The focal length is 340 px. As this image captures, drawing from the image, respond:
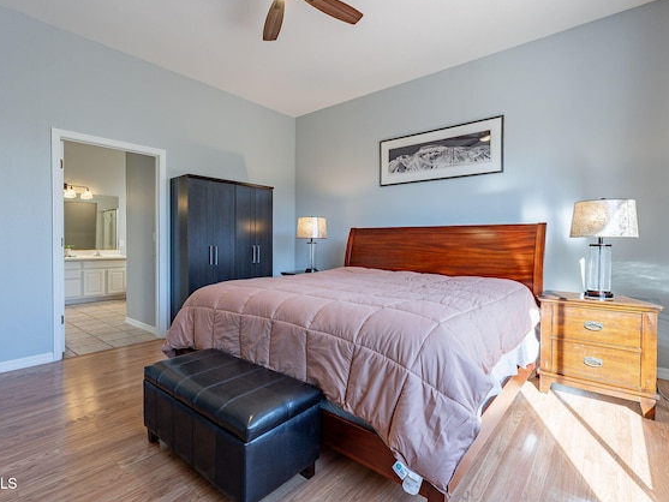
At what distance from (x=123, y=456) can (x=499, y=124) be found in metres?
3.93

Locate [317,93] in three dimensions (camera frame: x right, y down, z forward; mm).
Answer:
(-231, -2008, 4346)

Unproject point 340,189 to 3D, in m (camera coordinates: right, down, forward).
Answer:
(0.06, -0.85, 4.70)

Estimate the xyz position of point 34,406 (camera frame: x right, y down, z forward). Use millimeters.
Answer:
(-1977, 1021, 2134)

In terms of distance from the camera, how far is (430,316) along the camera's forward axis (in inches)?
59.5

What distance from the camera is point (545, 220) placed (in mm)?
3214

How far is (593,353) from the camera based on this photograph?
2444 millimetres

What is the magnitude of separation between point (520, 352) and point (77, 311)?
587cm

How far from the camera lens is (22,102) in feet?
8.93

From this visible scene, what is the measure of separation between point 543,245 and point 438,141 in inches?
60.4

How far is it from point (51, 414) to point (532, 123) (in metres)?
4.41

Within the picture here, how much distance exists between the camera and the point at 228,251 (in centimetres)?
390

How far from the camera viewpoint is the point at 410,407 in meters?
1.29

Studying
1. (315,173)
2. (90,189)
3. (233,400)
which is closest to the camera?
(233,400)

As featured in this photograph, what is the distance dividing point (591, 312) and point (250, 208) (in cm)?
340

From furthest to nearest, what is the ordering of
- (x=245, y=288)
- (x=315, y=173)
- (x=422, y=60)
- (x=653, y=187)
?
(x=315, y=173) > (x=422, y=60) > (x=653, y=187) > (x=245, y=288)

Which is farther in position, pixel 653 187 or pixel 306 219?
pixel 306 219

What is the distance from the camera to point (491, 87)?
3491mm

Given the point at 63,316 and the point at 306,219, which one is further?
the point at 306,219

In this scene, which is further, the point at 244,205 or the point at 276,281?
the point at 244,205

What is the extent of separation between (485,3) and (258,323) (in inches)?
116

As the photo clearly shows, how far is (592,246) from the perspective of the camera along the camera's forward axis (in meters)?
2.82

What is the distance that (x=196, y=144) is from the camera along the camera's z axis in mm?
4008
